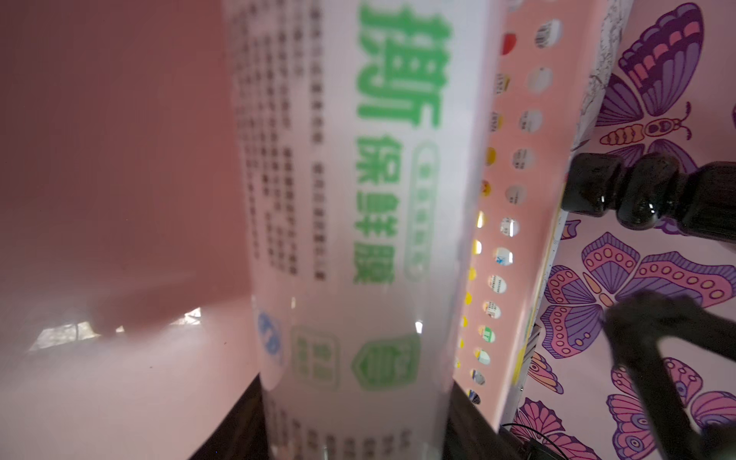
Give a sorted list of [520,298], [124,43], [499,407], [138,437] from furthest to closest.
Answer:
[499,407]
[520,298]
[138,437]
[124,43]

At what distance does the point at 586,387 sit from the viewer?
1.681 ft

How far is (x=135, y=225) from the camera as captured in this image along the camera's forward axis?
0.289 ft

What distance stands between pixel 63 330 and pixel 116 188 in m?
0.047

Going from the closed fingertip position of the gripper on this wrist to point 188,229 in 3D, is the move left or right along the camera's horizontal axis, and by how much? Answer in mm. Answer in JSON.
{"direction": "left", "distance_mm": 64}

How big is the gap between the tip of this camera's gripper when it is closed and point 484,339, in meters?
0.105

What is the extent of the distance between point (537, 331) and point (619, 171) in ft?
1.134

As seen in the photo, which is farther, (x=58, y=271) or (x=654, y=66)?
(x=654, y=66)

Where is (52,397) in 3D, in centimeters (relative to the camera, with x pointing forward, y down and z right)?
(8.6, 5.5, -10.2)

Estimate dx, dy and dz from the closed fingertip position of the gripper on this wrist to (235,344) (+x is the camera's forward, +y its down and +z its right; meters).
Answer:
(0.027, 0.002, -0.058)

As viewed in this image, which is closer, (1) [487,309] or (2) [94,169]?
(2) [94,169]

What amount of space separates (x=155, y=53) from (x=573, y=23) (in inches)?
6.14

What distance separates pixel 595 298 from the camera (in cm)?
48.4

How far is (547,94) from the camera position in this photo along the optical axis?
0.378 ft

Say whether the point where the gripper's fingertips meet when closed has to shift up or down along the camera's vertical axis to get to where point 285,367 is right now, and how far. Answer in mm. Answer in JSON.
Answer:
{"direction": "up", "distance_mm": 21}

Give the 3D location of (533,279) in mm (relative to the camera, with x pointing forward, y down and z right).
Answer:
(136, 27, 93)

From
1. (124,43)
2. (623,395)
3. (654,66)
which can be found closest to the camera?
(124,43)

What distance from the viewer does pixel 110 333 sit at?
92 millimetres

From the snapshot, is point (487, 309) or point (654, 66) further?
point (654, 66)

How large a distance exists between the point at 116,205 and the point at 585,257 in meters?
0.659

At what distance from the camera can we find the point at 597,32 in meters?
0.102

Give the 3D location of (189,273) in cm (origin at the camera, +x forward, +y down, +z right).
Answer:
(10.2, 1.8, -6.7)

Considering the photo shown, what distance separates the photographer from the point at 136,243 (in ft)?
0.295

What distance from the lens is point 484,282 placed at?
6.06 inches

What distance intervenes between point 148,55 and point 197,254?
6.4 centimetres

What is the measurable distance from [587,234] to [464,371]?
484mm

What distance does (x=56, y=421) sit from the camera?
8.8 cm
